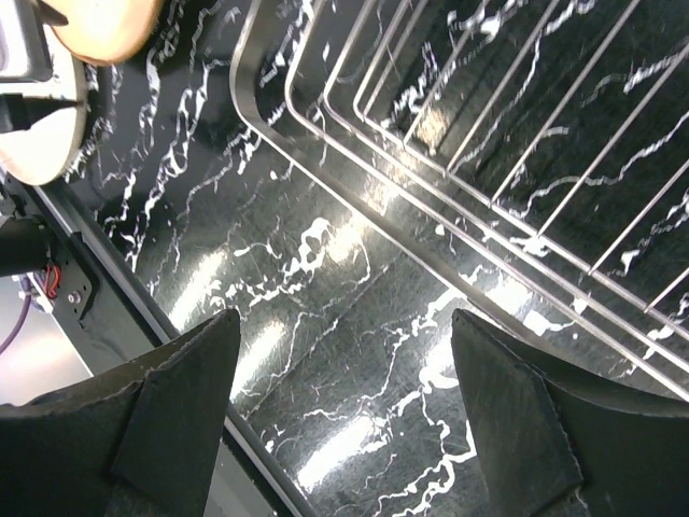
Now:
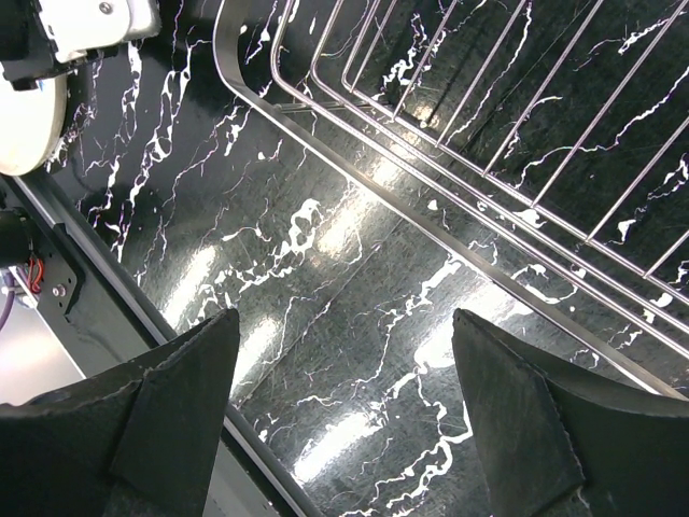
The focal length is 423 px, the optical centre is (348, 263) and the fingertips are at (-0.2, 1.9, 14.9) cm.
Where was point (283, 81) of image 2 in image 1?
[295, 110]
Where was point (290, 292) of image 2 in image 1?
[298, 308]
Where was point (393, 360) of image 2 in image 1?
[398, 378]
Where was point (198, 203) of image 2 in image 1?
[211, 218]
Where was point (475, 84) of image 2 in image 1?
[484, 114]
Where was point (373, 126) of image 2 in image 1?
[380, 155]
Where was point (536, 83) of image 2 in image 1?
[543, 116]
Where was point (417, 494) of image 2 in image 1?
[419, 511]
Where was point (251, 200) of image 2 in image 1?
[263, 218]
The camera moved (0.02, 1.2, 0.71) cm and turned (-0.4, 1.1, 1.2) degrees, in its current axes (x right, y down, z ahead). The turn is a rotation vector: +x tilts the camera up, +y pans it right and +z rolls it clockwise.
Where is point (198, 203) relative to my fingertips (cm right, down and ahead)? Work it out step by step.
Match in image 1: (211, 218)
Lens distortion: small
Without the rotation = (211, 218) rotated by (0.4, -1.1, -1.2) degrees = (201, 218)
Disparity in y = 218 - 203 = 15 px
Pixels from centre = 218 - 263 = -45 px
Depth = (focal length × move down - pixels from centre × move ahead) / disparity = (423 × 1.2 - (-45) × 0.71) / 15 = (507.6 - (-31.95)) / 15 = 539.55 / 15 = 36.0 cm
Right of the camera = (x - centre x) × depth / focal length = (198 - 348) × 36.0 / 423 = -12.8 cm
Down from the camera = (y - centre y) × depth / focal length = (203 - 263) × 36.0 / 423 = -5.1 cm
Offset = (right, down, depth) - fingertips = (-12.8, -5.1, 36.0) - (-0.2, 1.9, 14.9) = (-12.6, -7.0, 21.1) cm
Would closing now pinch that exact spot? no
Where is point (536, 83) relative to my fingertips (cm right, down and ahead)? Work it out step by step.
Match in image 1: (543, 116)
Lens distortion: small
Without the rotation = (543, 116) rotated by (0.4, -1.1, -1.2) degrees = (531, 110)
Disparity in y = 110 - 83 = 27 px
Pixels from centre = 110 - 263 = -153 px
Depth = (focal length × move down - pixels from centre × move ahead) / disparity = (423 × 1.2 - (-153) × 0.71) / 27 = (507.6 - (-108.63)) / 27 = 616.23 / 27 = 22.8 cm
Right of the camera = (x - centre x) × depth / focal length = (536 - 348) × 22.8 / 423 = 10.1 cm
Down from the camera = (y - centre y) × depth / focal length = (83 - 263) × 22.8 / 423 = -9.7 cm
Offset = (right, down, depth) - fingertips = (10.1, -9.7, 22.8) - (-0.2, 1.9, 14.9) = (10.3, -11.6, 7.9) cm
Would closing now pinch that exact spot? no
